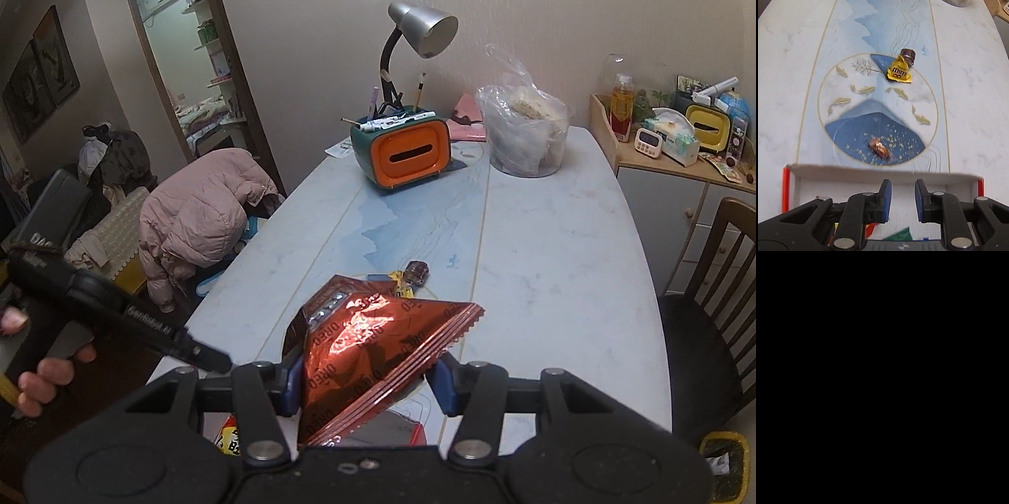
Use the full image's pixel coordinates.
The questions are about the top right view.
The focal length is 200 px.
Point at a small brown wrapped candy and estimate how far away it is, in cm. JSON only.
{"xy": [880, 147], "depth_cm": 34.8}
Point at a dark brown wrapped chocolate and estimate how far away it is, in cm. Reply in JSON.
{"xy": [908, 55], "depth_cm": 41.6}
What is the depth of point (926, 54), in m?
0.473
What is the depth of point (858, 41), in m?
0.411
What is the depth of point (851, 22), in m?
0.419
